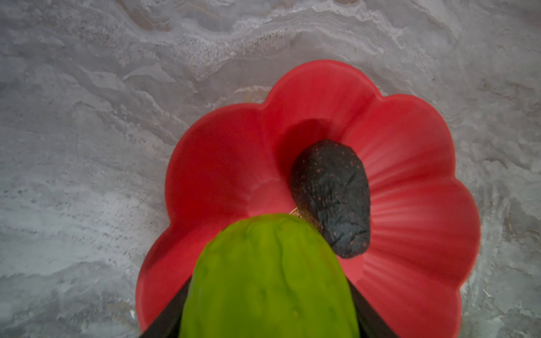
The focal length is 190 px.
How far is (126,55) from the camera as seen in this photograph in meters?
0.147

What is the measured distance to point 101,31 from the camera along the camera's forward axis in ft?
0.470

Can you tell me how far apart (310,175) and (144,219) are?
0.442 ft

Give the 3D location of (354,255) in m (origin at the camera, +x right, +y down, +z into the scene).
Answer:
(0.069, 0.058, 0.145)

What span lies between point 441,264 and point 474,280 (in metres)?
0.126

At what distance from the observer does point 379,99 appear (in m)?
0.135

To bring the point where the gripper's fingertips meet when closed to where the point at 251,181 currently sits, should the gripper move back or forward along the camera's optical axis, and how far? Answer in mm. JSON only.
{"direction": "forward", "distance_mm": 66}

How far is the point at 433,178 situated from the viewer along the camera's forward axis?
0.518 feet

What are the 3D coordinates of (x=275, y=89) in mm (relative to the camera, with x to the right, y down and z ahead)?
(7, -50, 119)

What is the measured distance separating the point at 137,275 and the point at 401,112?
0.240m

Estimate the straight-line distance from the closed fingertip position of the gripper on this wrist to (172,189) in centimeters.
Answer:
7.0

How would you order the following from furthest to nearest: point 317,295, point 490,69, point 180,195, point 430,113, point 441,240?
point 490,69, point 441,240, point 430,113, point 180,195, point 317,295

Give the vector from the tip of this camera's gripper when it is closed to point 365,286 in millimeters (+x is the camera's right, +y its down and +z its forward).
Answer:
(102, 54, 95)

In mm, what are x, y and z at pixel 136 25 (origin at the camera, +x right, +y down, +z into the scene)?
(-100, -108, 148)

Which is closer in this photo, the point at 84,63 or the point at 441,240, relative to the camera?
the point at 84,63

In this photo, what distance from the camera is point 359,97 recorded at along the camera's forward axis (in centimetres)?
13.7

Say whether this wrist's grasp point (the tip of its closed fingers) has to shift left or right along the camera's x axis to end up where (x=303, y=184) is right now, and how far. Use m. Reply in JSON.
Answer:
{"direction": "right", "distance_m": 0.028}

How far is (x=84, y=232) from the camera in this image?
0.146m

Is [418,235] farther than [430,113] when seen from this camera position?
Yes

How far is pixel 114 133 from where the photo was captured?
148 mm

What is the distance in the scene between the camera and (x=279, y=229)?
0.071m

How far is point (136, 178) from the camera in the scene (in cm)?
15.2

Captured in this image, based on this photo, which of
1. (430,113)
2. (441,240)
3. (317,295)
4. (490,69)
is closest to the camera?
(317,295)

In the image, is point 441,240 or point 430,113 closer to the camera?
point 430,113

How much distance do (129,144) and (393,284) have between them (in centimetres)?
26.2

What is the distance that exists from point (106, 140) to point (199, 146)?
0.290 ft

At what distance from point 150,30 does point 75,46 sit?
0.054 m
